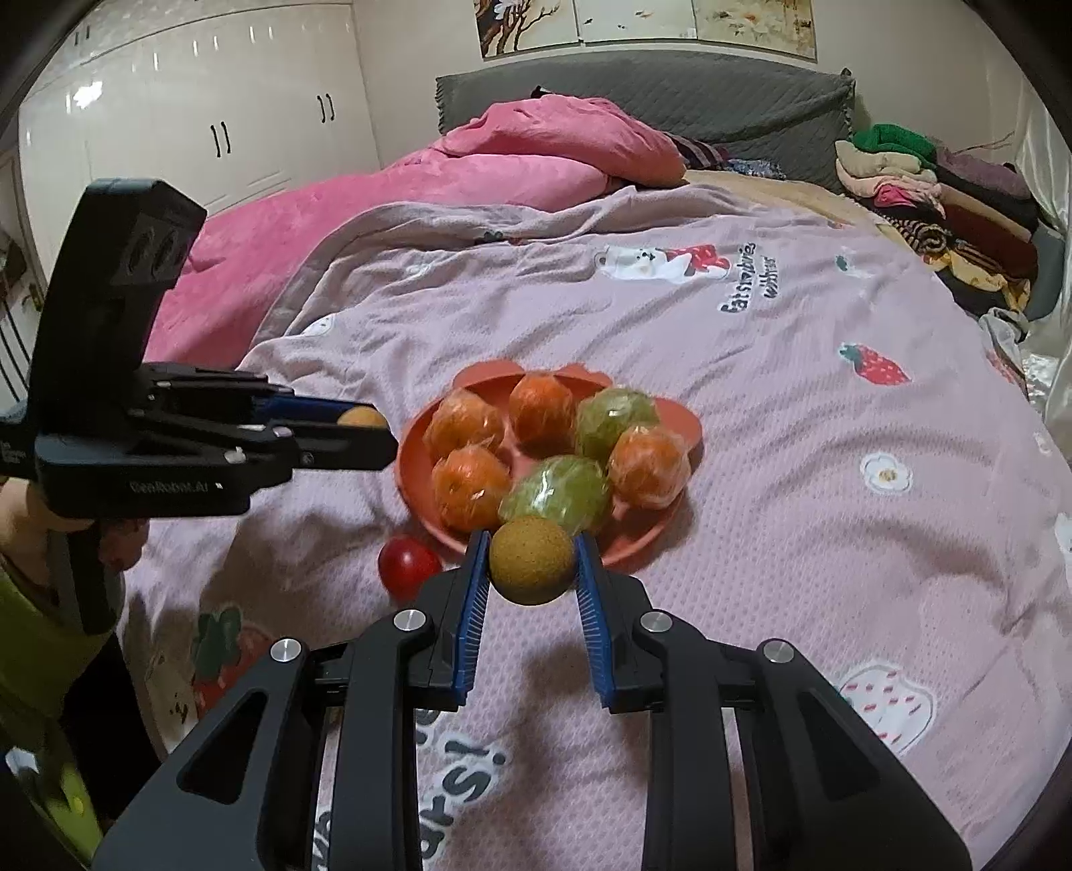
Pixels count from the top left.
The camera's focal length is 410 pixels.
Is the small brownish-yellow fruit seen at (534, 563) skinnier than 5 cm?
[A] Yes
[B] No
-> A
With respect to the coral bear-shaped plate seen at (630, 530), where is the small brownish-yellow fruit seen at (534, 563) in depth from the camera: farther or closer?
[A] farther
[B] closer
-> B
